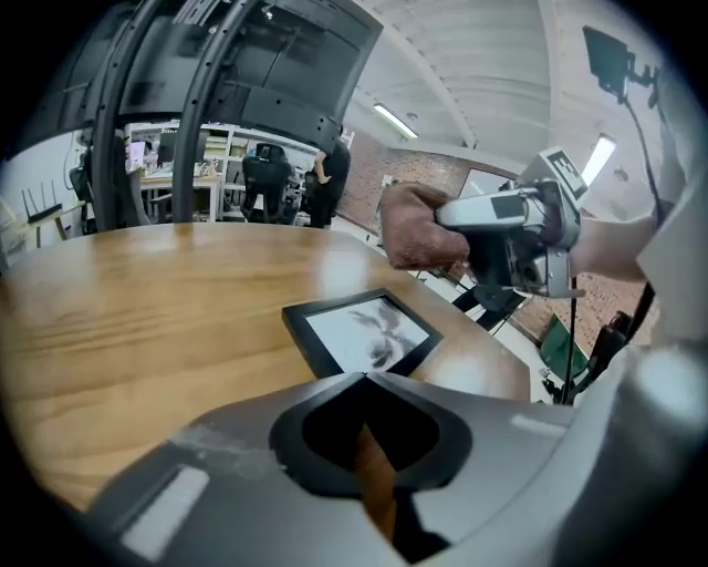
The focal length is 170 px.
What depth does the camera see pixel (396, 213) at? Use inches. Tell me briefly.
I'd estimate 4.8 inches.
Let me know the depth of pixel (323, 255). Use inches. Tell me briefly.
The camera is 12.6 inches from pixel (323, 255).
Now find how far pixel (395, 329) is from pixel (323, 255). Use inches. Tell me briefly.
Approximately 8.1 inches.
